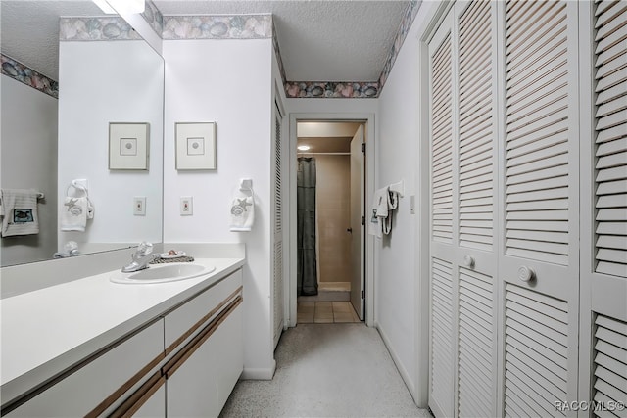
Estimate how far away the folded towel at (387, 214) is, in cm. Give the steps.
Edge pixels: (392, 189), (381, 234)
Actual span ≈ 34.8 cm
Apparent span = √((392 - 381)² + (234 - 189)²) = 46 px
Focal length ≈ 260 px
Depth = focal length × actual span / apparent span = 260 × 34.8 / 46 = 196.7 cm
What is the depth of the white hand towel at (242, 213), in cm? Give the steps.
Edge pixels: (242, 197), (242, 231)
Actual span ≈ 21.9 cm
Apparent span = 231 - 197 = 34 px
Depth = focal length × actual span / apparent span = 260 × 21.9 / 34 = 167.5 cm
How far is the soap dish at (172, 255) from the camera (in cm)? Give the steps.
Edge pixels: (159, 255), (186, 253)
Actual span ≈ 16.5 cm
Apparent span = √((186 - 159)² + (255 - 253)²) = 27 px
Depth = focal length × actual span / apparent span = 260 × 16.5 / 27 = 158.9 cm
